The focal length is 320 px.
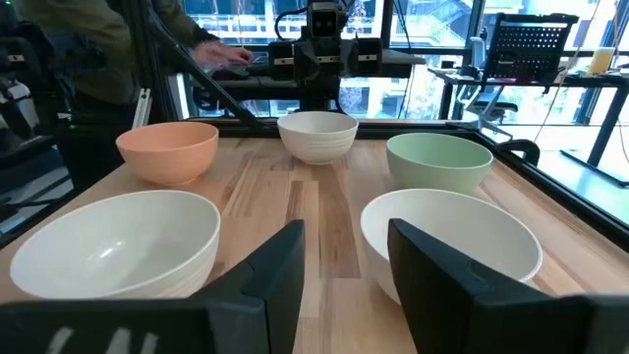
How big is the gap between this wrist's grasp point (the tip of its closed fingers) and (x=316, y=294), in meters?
0.227

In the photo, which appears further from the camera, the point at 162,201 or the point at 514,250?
the point at 162,201

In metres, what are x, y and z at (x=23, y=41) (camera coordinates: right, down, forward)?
(-0.596, -0.272, 0.637)

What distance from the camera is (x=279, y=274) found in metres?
0.068

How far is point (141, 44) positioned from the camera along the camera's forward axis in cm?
65.2

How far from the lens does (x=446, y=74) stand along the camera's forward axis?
8.565 feet

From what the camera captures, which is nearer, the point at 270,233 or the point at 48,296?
the point at 48,296

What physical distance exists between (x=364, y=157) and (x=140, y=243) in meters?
0.429

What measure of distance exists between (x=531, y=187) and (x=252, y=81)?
871 millimetres

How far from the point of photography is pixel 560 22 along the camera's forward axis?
6.885ft

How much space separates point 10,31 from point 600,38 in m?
3.565

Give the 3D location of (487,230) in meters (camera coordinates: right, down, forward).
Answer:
(0.170, 0.054, 0.323)

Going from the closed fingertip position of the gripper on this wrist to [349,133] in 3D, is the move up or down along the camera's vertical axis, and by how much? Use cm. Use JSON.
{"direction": "up", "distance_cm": 9.5}

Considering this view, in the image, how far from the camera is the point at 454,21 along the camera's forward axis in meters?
3.101

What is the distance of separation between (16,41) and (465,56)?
3.463 m

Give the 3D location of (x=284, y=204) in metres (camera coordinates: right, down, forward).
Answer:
(-0.052, 0.039, 0.470)

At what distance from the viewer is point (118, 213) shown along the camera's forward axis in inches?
12.88

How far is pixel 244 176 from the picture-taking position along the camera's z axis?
0.552 m

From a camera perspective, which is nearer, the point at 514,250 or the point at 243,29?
the point at 514,250

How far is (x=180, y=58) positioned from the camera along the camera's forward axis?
0.669 metres

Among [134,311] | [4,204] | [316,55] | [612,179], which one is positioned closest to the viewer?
[134,311]

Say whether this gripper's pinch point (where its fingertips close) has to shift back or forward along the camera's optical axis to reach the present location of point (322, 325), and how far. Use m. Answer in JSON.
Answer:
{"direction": "forward", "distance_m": 0.172}

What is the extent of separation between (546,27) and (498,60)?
347 millimetres

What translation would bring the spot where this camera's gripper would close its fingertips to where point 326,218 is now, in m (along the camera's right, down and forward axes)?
(-0.001, 0.038, 0.327)

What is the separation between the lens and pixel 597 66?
8.099 feet

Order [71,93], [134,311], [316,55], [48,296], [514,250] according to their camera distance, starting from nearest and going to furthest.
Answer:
[134,311]
[48,296]
[514,250]
[316,55]
[71,93]

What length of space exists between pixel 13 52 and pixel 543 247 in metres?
0.978
